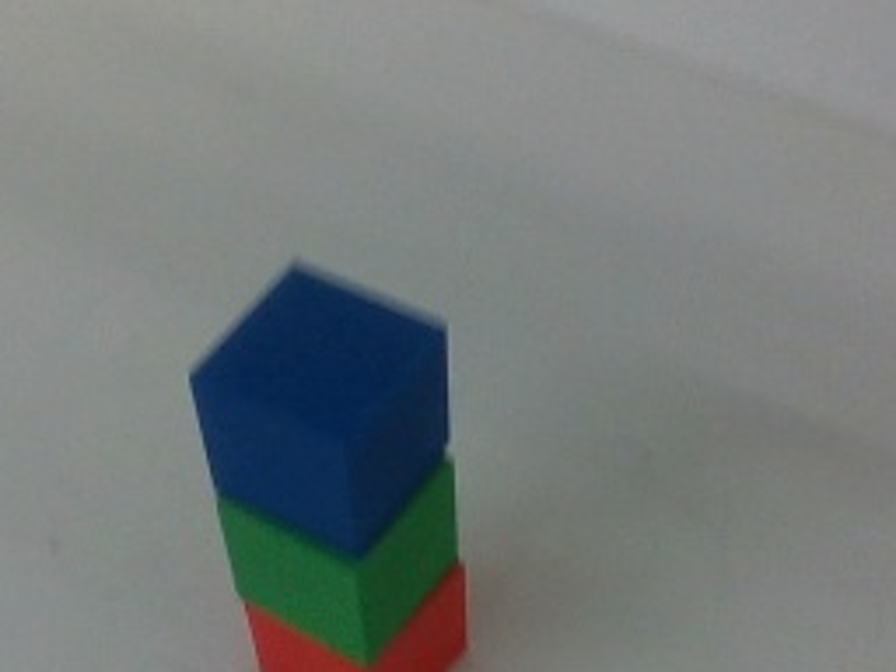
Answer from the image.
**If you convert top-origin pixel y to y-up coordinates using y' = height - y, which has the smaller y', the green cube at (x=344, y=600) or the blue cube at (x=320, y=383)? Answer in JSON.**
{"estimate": "the green cube"}

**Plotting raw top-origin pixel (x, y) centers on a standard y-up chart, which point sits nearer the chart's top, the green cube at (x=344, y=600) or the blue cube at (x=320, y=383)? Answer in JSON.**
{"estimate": "the green cube"}

